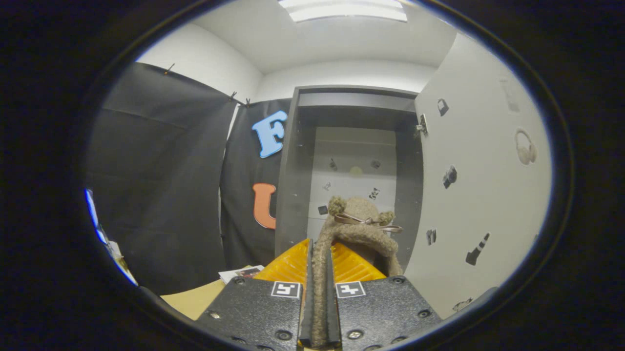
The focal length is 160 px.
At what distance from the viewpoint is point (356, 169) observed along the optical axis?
0.639 meters

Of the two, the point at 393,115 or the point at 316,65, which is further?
the point at 316,65

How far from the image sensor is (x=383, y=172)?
0.614 m

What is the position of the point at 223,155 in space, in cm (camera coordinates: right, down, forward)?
(-63.5, -16.6, 92.2)

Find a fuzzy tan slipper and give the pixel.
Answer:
(359,229)

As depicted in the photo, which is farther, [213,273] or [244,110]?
[244,110]

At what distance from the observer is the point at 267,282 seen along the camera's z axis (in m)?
0.063

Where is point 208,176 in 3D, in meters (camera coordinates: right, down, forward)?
(-0.677, -0.003, 0.813)

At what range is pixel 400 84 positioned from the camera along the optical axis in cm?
120.6

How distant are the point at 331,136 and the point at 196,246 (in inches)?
42.29

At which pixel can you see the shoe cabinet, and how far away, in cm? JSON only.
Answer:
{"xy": [302, 161], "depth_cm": 52.6}

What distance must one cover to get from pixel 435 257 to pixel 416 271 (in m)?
0.094

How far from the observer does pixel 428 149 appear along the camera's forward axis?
29.4 cm

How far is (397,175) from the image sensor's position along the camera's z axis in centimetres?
59.0

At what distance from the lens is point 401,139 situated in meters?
0.527

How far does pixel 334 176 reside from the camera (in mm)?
652

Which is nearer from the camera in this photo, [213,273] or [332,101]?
[332,101]

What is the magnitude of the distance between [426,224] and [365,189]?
1.145 ft

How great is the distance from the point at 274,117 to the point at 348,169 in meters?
0.660
